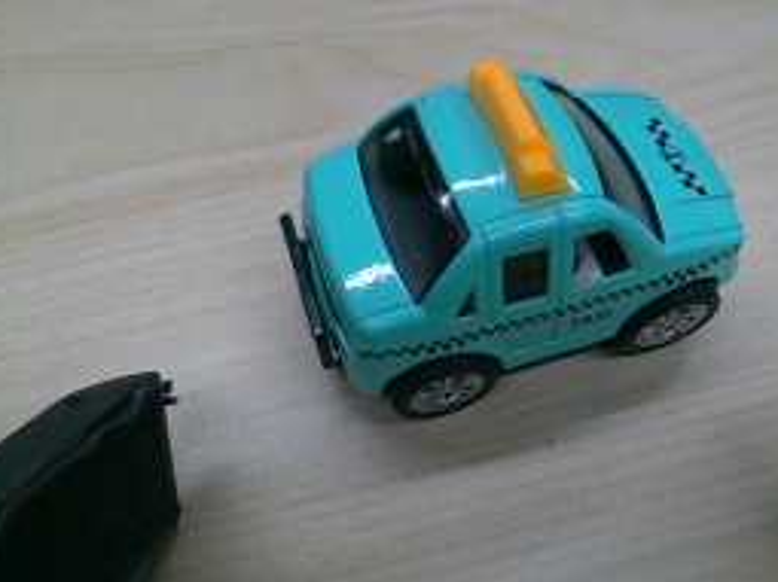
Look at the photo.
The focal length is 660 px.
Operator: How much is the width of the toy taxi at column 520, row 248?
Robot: 4.0 centimeters.
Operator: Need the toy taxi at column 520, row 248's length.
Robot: 6.5 centimeters.
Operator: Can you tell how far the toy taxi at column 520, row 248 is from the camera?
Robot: 8.2 centimeters.
